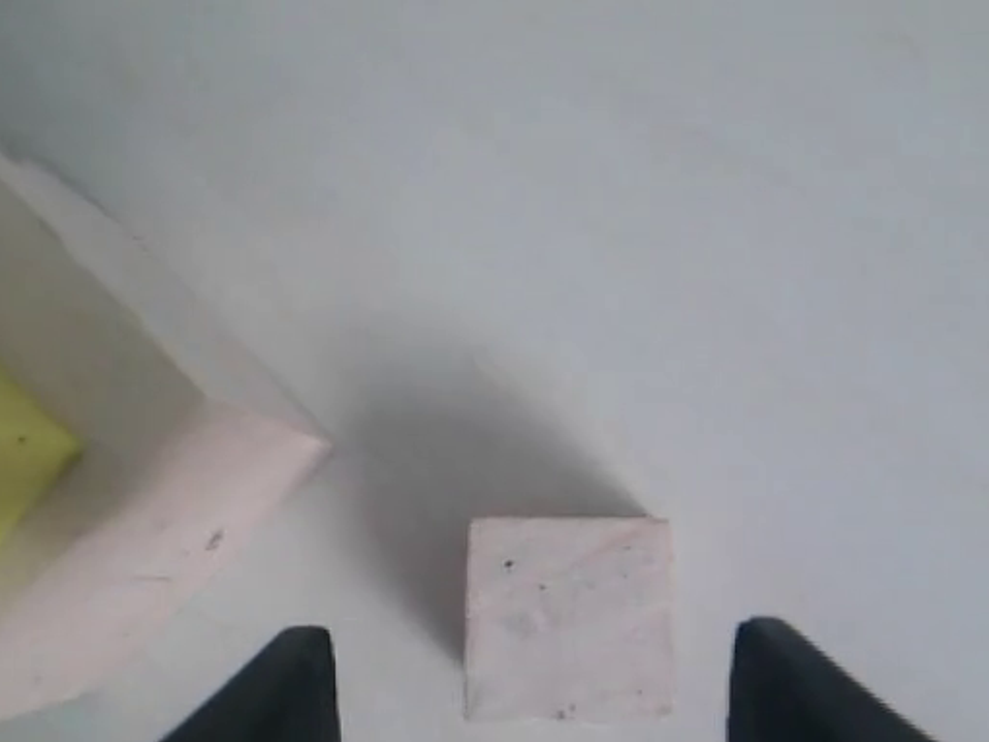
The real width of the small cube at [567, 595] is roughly 0.04 meters.
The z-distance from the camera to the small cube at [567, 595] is 0.18 meters.
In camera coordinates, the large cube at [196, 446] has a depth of 0.16 meters.
